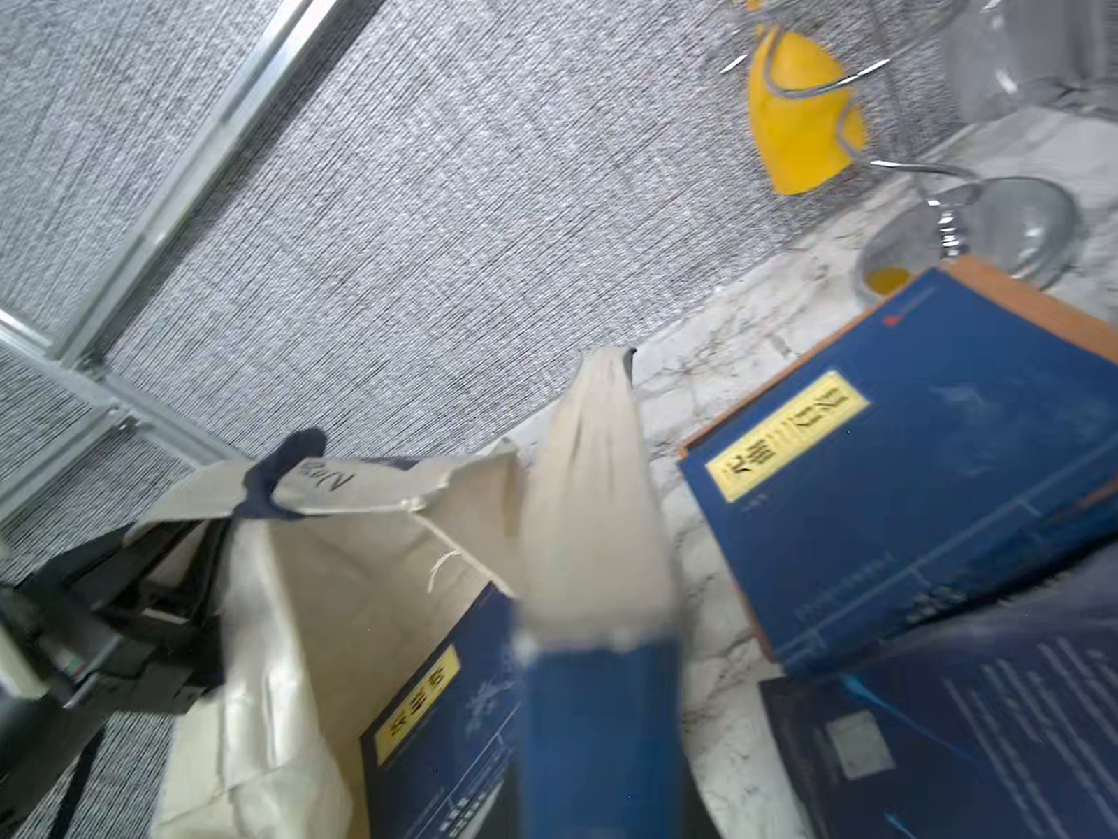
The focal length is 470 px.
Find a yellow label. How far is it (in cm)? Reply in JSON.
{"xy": [832, 400], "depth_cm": 27.8}
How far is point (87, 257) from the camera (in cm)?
59.8
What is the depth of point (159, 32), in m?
0.465
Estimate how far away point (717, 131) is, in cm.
49.6
